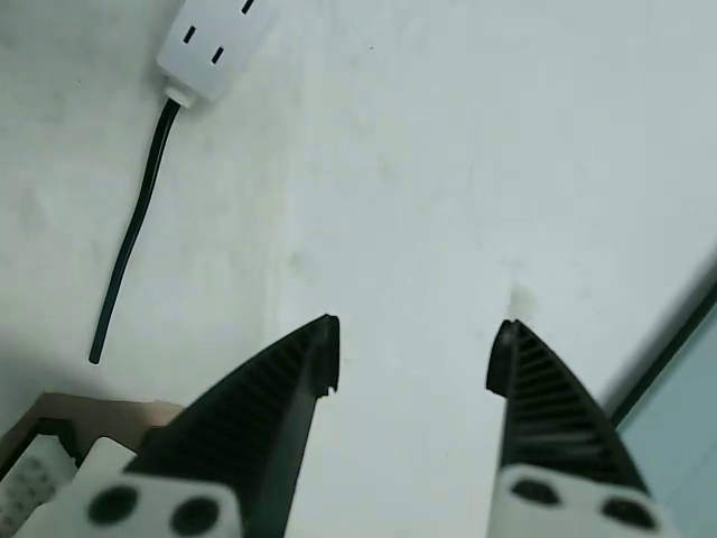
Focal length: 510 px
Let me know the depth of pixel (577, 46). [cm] ~22.9 cm.
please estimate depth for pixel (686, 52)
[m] ~0.234 m.
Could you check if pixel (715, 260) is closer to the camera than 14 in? Yes.
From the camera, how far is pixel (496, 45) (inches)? ~8.9 in.
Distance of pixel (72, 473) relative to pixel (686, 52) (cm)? ~35.9 cm.
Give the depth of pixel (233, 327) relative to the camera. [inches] ~9.9 in.
